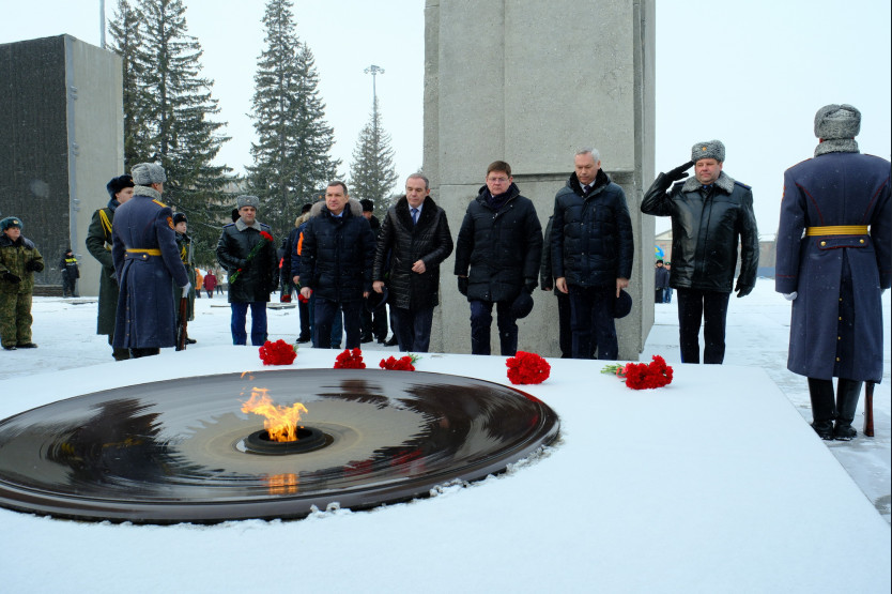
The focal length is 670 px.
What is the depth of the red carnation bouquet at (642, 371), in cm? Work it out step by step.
Opposite edges: (601, 372), (664, 359)
Real size ≈ 27.0 cm
Apparent size = √((664 - 601)² + (372 - 359)²) = 64 px
Distance from the camera = focal length × real size / apparent size = 670 × 27.0 / 64 = 282.7 cm
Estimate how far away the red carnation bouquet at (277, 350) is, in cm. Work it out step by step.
Opposite edges: (258, 352), (296, 352)
Real size ≈ 19.7 cm
Apparent size = 296 - 258 = 38 px
Distance from the camera = focal length × real size / apparent size = 670 × 19.7 / 38 = 347.3 cm
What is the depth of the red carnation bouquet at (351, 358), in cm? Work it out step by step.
Opposite edges: (333, 365), (365, 365)
Real size ≈ 16.1 cm
Apparent size = 365 - 333 = 32 px
Distance from the camera = focal length × real size / apparent size = 670 × 16.1 / 32 = 337.1 cm
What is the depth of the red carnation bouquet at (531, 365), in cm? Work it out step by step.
Opposite edges: (506, 367), (551, 367)
Real size ≈ 19.4 cm
Apparent size = 551 - 506 = 45 px
Distance from the camera = focal length × real size / apparent size = 670 × 19.4 / 45 = 288.8 cm
